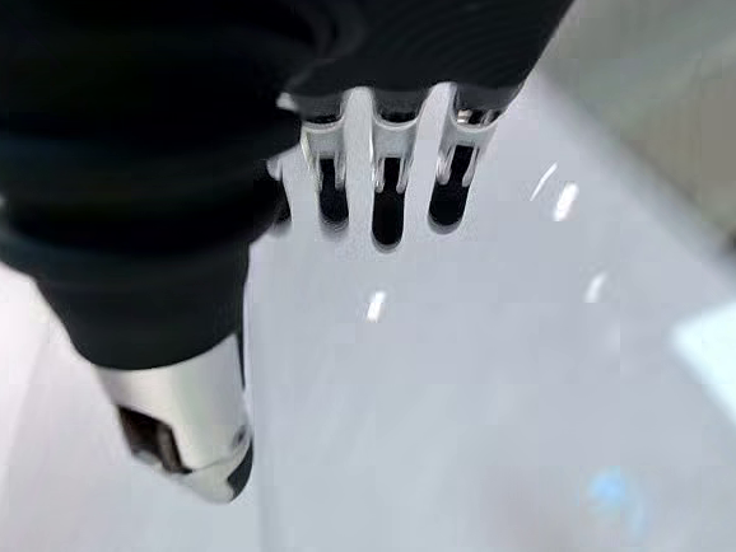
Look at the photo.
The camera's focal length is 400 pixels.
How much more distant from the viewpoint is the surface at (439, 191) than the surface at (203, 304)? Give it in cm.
12.3

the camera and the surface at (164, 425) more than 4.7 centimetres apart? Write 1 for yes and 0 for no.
1

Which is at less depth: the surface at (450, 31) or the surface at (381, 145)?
surface at (450, 31)

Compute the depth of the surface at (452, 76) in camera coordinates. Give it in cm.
8.6

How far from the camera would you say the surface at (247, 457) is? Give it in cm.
11.1

